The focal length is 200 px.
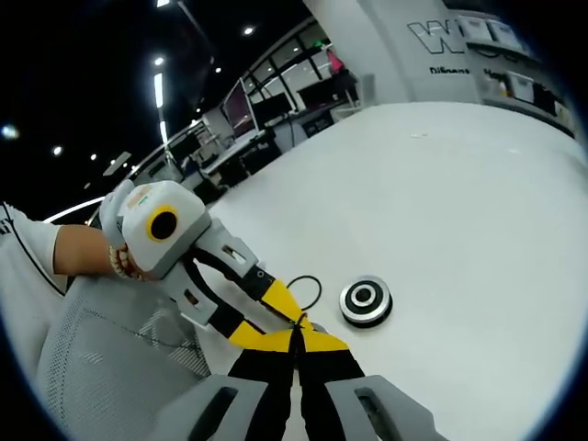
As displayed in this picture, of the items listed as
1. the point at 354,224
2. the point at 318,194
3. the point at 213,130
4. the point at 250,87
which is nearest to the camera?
the point at 354,224

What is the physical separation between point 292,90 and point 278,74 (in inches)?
19.18

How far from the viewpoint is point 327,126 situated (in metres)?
1.996

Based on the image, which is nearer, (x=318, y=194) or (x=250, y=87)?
(x=318, y=194)

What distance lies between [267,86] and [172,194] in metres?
4.602

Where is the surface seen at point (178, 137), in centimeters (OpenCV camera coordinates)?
(-298.0, -244.1, 381.1)

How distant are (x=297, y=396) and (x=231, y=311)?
89 mm

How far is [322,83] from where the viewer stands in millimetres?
2194

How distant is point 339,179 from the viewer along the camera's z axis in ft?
1.149

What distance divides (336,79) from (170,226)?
2.639 m

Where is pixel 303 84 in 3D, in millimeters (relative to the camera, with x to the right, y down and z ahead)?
(124, -2852, 2902)

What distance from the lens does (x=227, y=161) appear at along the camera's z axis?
63.6 cm

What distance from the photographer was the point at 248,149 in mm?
672

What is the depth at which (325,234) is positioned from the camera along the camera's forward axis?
0.253 metres

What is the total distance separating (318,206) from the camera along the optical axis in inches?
12.25

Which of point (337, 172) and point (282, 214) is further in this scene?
point (337, 172)

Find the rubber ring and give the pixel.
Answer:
(310, 288)

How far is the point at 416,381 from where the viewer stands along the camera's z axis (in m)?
0.089
